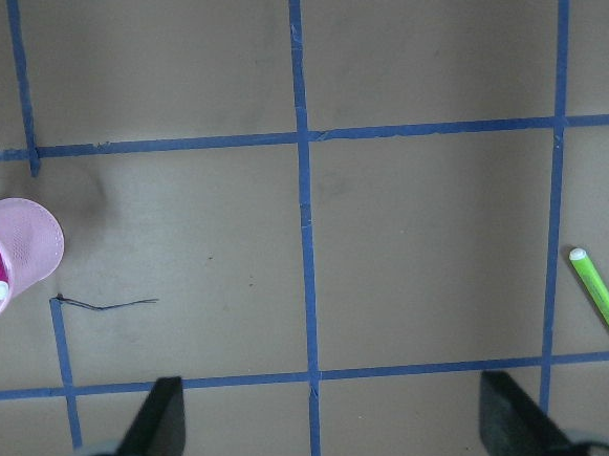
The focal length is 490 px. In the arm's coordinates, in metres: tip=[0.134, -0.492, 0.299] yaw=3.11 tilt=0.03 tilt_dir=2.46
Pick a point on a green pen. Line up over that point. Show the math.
Green pen: pixel (585, 267)
Going straight down, the gripper lands at: (299, 229)
Gap right in the image ≈ 0.272 m
Gap up in the image ≈ -0.042 m
Image right, in the arm's axes = (cos(yaw), sin(yaw)) = (cos(3.11), sin(3.11)) = (-1.000, 0.032)
Image up, in the arm's axes = (-sin(yaw), cos(yaw)) = (-0.032, -1.000)
Move = gap right × image right + gap up × image up = 0.272 × (-1.000, 0.032) + (-0.042) × (-0.032, -1.000) = (-0.271, 0.051) m
Goal = tip + move = (0.134, -0.492) + (-0.271, 0.051) = (-0.137, -0.441) m
Distance to move = √((-0.271)² + 0.051²) = 0.276 m
Already lined up (within 0.02 m)? 0.276 ≥ 0.02, so no
